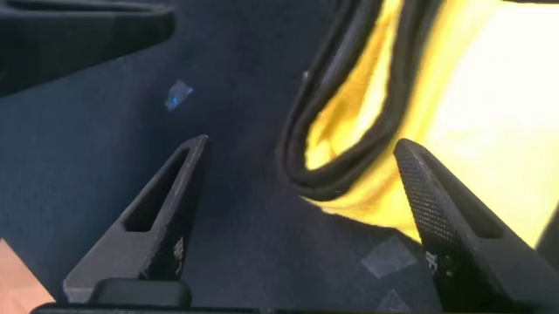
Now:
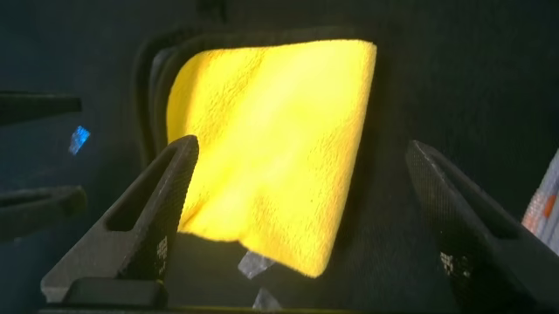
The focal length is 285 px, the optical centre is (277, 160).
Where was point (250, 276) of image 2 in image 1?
[379, 274]
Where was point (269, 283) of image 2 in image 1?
[401, 284]
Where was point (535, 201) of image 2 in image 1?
out of view
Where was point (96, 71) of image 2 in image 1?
[206, 19]
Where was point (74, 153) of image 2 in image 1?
[170, 109]
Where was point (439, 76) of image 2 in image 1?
out of view
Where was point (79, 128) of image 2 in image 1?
[179, 82]
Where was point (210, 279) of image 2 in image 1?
[326, 271]
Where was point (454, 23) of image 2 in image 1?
out of view
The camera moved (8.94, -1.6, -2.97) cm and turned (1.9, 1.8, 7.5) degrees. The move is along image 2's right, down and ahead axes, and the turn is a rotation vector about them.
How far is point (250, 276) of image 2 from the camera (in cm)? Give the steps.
Match in image 1: (379, 274)
Lens distortion: small
Corrected for the turn = (379, 274) rotated by (-1.9, -1.8, -7.5) degrees = (385, 270)
Disparity in x = 385 - 250 = 135 px
Pixels from centre = 385 - 277 = 108 px
Depth = (focal length · move right - pixels from centre · move ahead) / disparity = (285 · 8.94 - 108 · (-2.97)) / 135 = (2547.9 - (-320.76)) / 135 = 2868.66 / 135 = 21.2 cm
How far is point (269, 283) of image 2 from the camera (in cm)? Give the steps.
Match in image 1: (401, 284)
Lens distortion: small
Corrected for the turn = (401, 284) rotated by (-1.9, -1.8, -7.5) degrees = (408, 277)
Disparity in x = 408 - 269 = 139 px
Pixels from centre = 408 - 277 = 131 px
Depth = (focal length · move right - pixels from centre · move ahead) / disparity = (285 · 8.94 - 131 · (-2.97)) / 139 = (2547.9 - (-389.07)) / 139 = 2936.97 / 139 = 21.1 cm
